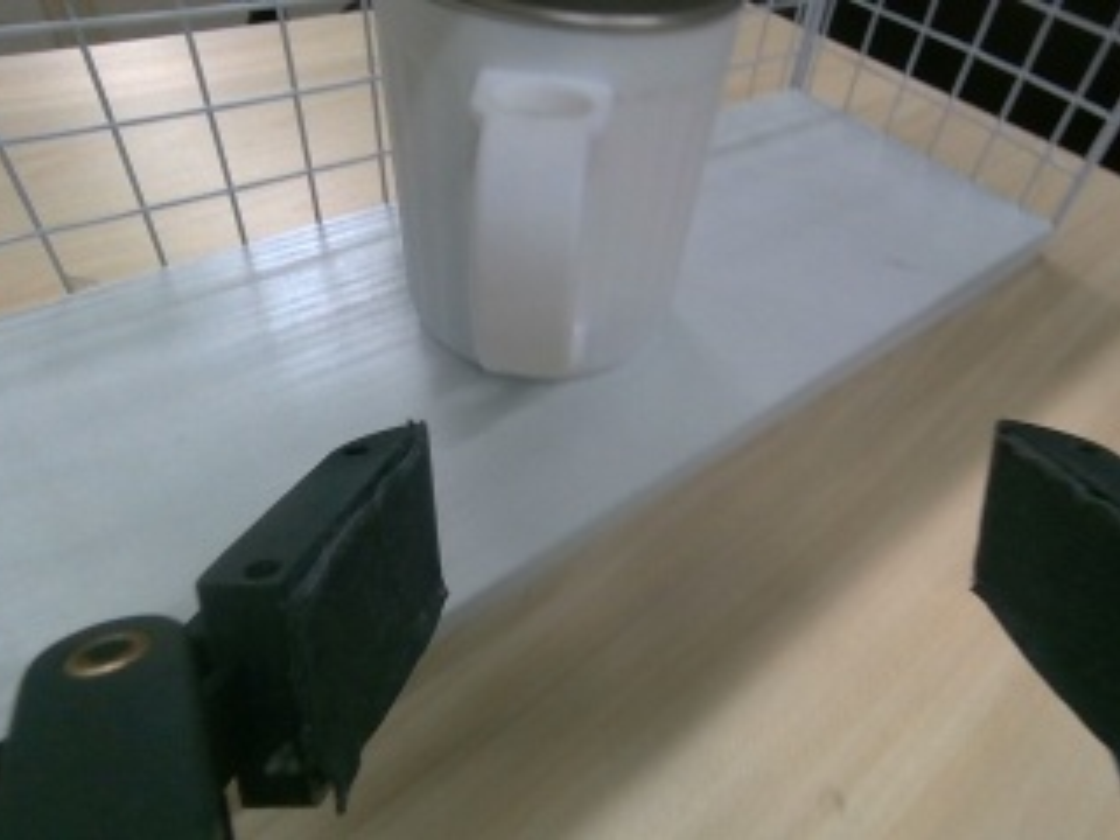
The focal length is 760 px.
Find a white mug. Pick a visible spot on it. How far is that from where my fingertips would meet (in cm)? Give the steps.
Where the fingertips would meet: pixel (698, 470), depth ≈ 11.4 cm
White mug: pixel (554, 96), depth ≈ 15.4 cm
Ahead = object depth − fingertip depth = 15.4 − 11.4 = 4.0 cm
Right of the fingertips ≈ -2.6 cm
Down from the fingertips ≈ -7.3 cm
Distance = √(ahead² + right² + down²) = √(4.0² + (-2.6)² + (-7.3)²) = 8.7 cm
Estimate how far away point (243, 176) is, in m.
0.303
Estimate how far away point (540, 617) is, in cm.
18.6
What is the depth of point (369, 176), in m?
0.313
